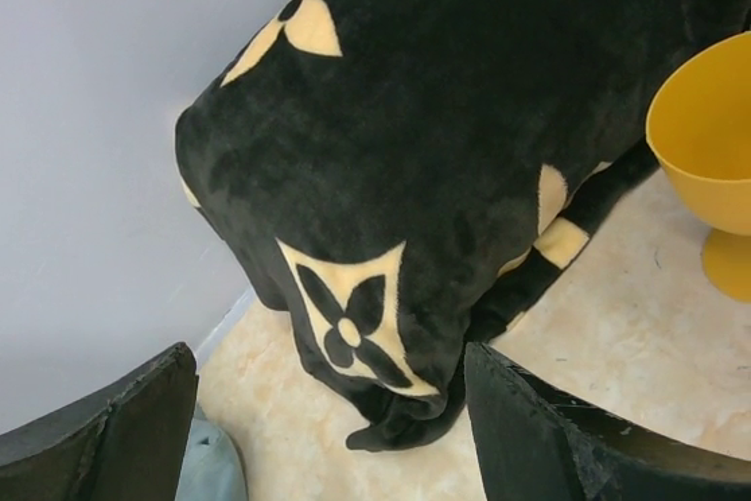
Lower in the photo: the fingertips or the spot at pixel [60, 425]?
The spot at pixel [60, 425]
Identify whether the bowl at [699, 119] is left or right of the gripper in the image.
Right
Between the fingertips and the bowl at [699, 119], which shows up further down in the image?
The fingertips
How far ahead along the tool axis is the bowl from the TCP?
Approximately 16.8cm
